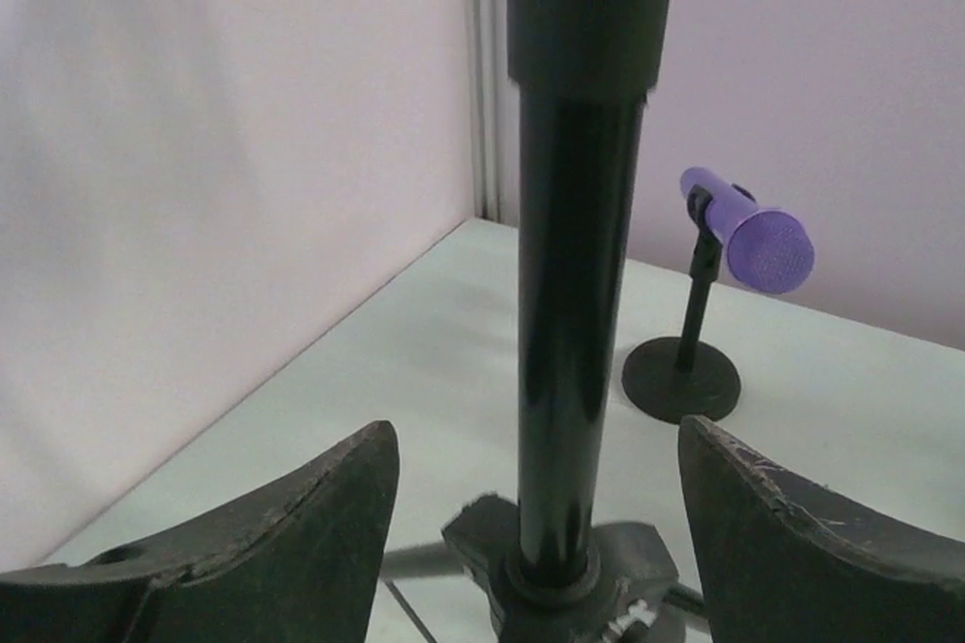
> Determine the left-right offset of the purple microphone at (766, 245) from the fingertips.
5.3 inches right to line up with the purple microphone at (766, 245).
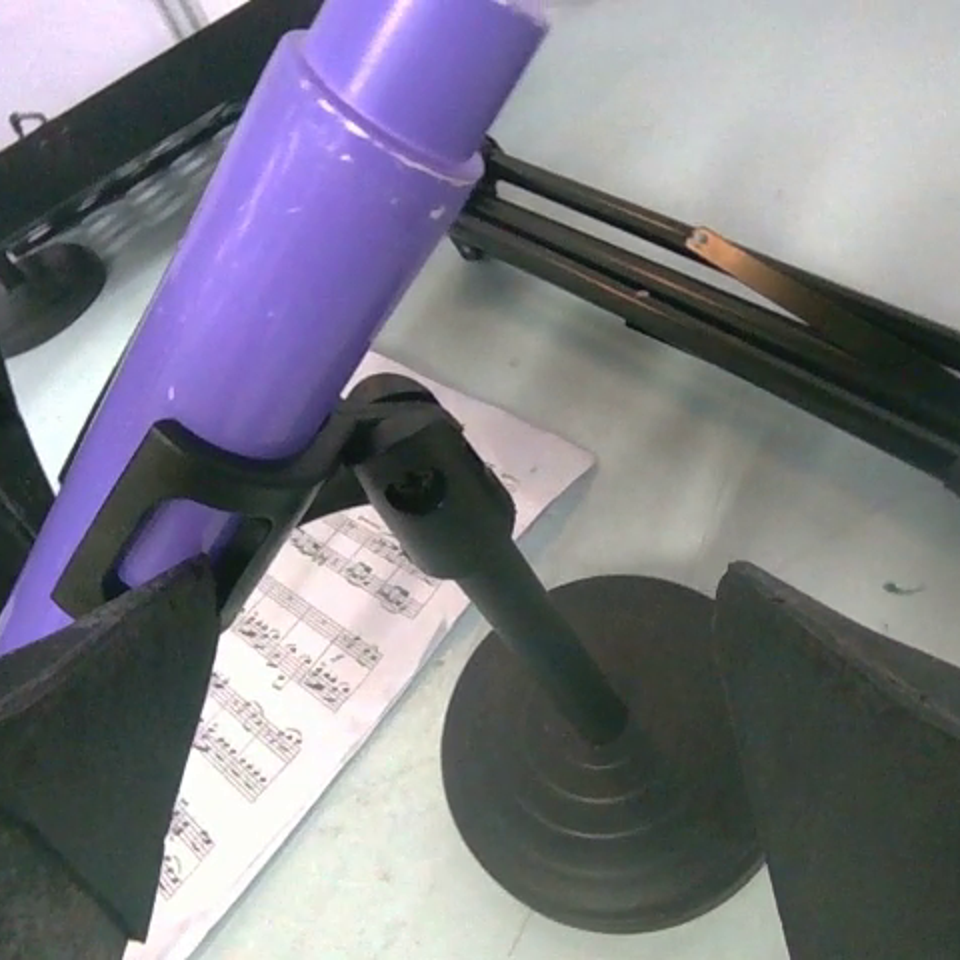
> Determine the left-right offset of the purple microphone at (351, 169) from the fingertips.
0.5 inches left to line up with the purple microphone at (351, 169).
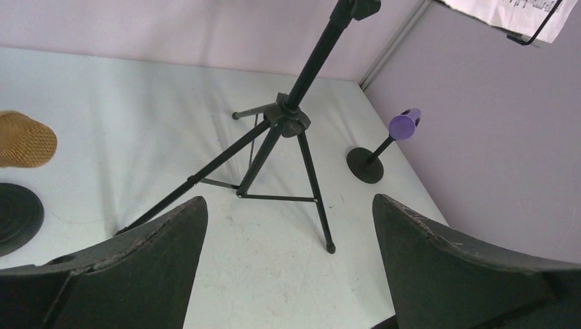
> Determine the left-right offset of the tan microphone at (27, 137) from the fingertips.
8.7 inches left to line up with the tan microphone at (27, 137).
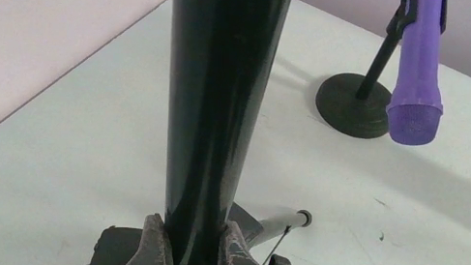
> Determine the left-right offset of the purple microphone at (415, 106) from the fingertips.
7.6 inches right to line up with the purple microphone at (415, 106).
